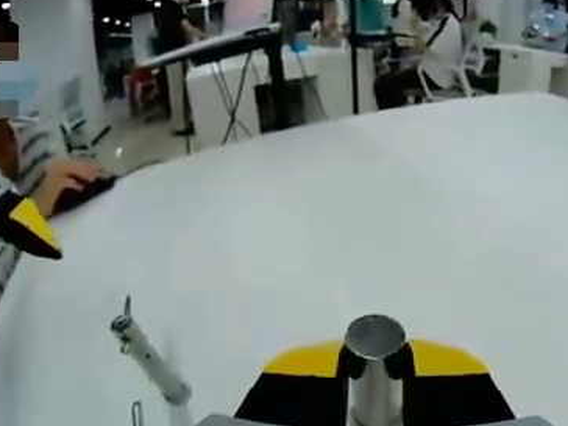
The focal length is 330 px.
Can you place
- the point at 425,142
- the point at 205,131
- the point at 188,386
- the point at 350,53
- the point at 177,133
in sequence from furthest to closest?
the point at 177,133, the point at 205,131, the point at 350,53, the point at 425,142, the point at 188,386

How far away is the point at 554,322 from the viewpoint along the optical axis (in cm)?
14.7

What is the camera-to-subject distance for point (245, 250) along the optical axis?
27.9cm

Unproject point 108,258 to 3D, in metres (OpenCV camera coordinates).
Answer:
(-0.180, 0.046, 0.300)

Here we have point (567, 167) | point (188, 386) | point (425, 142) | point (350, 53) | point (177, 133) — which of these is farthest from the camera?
point (177, 133)

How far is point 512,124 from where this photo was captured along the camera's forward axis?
1.503 ft

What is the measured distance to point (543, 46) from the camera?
2990 millimetres

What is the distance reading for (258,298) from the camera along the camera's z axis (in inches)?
8.94

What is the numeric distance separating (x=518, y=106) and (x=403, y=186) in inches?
18.43

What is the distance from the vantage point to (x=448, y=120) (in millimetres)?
499

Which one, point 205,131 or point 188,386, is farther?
point 205,131

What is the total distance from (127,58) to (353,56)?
434.3 cm

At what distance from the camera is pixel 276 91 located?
0.785m

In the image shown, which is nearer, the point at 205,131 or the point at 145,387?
the point at 145,387

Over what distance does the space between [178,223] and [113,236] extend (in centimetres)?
8.4

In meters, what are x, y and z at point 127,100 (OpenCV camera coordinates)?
(-2.532, -1.646, 4.550)

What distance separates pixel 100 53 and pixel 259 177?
17.197 feet

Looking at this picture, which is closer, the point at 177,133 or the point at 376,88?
the point at 376,88

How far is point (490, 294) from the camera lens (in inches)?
7.25

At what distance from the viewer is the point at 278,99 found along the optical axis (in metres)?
0.795

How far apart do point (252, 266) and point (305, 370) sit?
0.174 meters

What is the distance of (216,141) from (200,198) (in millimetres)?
1698

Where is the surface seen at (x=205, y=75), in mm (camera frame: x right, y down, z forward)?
(-493, -775, 1784)
